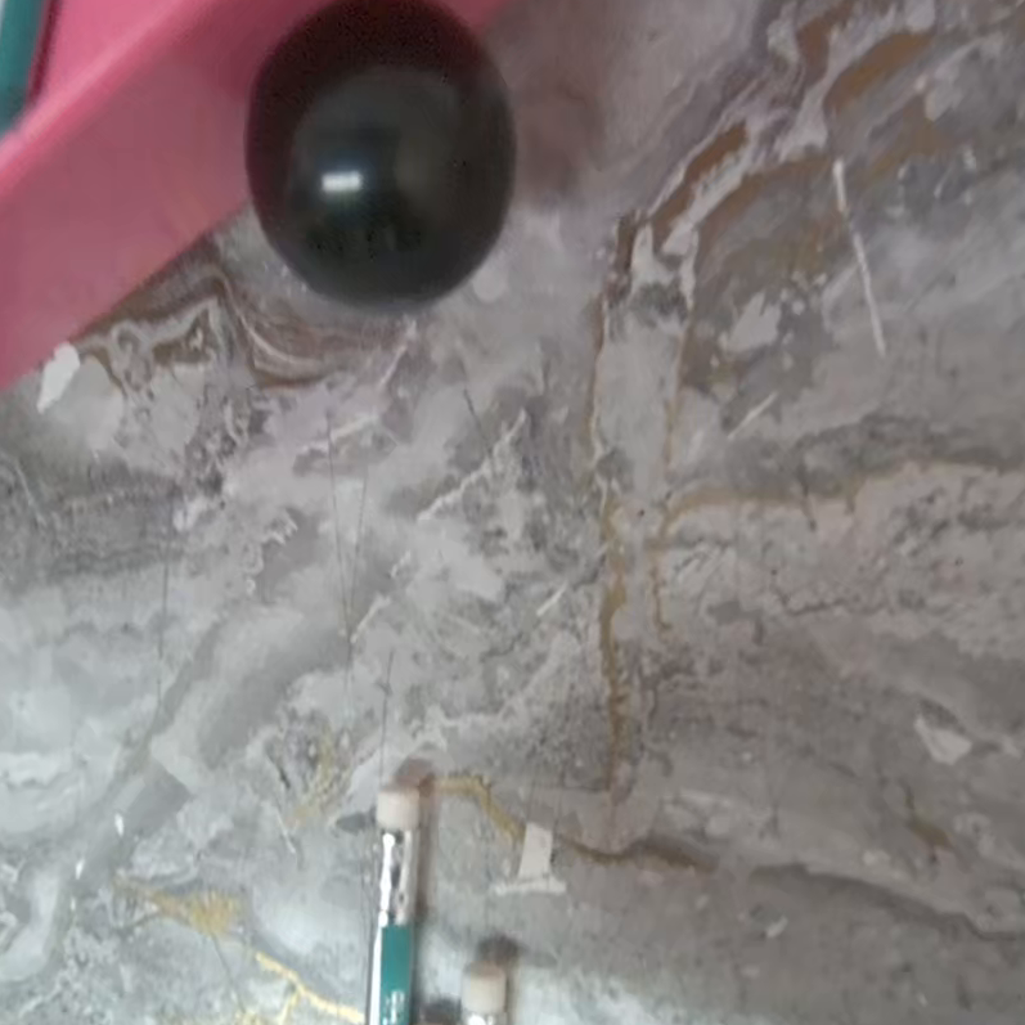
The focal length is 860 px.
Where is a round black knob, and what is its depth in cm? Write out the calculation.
Location: (382, 125)
Endpoints: (247, 149), (513, 149)
Size in the image = 513 - 247 = 266 px
Real size ~ 2.9 cm
Distance from the camera = focal length * real size / size in the image = 860 * 2.9 / 266 = 9.4 cm
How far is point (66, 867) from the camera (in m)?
0.166
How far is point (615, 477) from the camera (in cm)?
13.3
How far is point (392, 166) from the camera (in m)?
0.089
